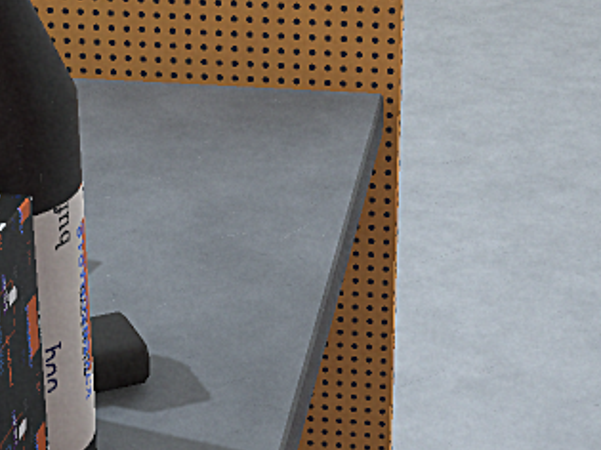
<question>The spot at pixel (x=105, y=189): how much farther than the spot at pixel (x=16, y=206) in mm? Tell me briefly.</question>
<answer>Roughly 427 millimeters.</answer>
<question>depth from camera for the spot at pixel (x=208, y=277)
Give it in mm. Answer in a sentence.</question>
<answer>Its depth is about 953 millimeters.</answer>
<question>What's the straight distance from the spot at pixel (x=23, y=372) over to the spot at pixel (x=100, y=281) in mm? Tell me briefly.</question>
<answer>About 304 millimeters, straight-line.</answer>
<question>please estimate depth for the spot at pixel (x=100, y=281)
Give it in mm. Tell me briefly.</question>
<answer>Around 948 millimeters.</answer>
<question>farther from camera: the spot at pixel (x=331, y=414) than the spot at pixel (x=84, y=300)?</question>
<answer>Yes</answer>
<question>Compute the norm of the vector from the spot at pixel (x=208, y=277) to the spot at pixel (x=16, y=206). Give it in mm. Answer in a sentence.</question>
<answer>It's about 330 millimeters.</answer>
